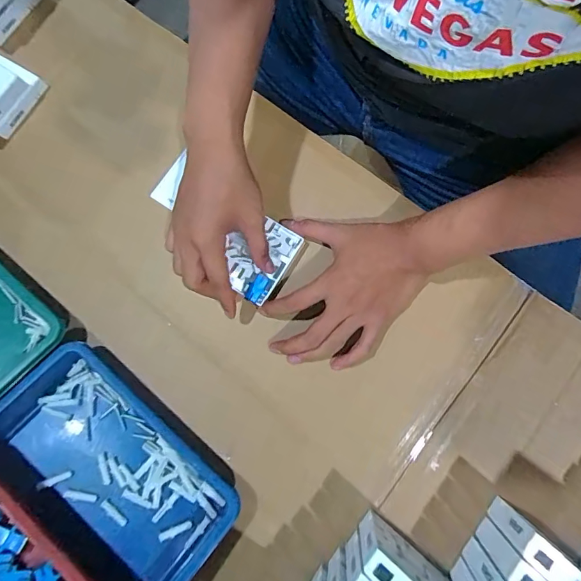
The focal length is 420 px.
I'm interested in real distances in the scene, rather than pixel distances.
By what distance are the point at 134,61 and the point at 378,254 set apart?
0.388 meters

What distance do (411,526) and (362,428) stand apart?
0.096m

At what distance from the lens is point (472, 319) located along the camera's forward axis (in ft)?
1.435

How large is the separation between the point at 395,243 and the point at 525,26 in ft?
0.696

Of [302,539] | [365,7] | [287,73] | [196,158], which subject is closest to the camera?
[365,7]

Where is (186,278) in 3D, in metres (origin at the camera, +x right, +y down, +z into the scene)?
(-0.099, -0.014, 0.419)

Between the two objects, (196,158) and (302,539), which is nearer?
(196,158)

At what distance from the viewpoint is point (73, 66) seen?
522 millimetres

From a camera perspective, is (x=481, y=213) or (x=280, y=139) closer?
(x=481, y=213)

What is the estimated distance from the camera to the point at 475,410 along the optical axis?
0.426m

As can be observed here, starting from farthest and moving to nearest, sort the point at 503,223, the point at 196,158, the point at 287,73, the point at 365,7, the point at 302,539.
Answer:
the point at 287,73 > the point at 302,539 > the point at 196,158 > the point at 503,223 > the point at 365,7

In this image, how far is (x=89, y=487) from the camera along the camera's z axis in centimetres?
43.4

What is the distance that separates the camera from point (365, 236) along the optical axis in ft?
1.346

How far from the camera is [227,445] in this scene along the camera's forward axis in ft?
1.523

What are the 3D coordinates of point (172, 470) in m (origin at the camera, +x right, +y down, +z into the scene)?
(-0.112, 0.172, 0.437)

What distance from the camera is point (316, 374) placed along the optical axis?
483mm

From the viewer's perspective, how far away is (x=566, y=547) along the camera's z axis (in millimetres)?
395

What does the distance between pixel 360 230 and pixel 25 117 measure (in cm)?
44.1

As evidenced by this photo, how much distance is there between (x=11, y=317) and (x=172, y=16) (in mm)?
1356

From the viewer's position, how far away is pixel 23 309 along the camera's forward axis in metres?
0.478

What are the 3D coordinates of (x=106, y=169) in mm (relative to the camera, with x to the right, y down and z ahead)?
(-214, -145, 493)

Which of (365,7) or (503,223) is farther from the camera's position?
(503,223)

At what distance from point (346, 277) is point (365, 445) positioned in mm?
173
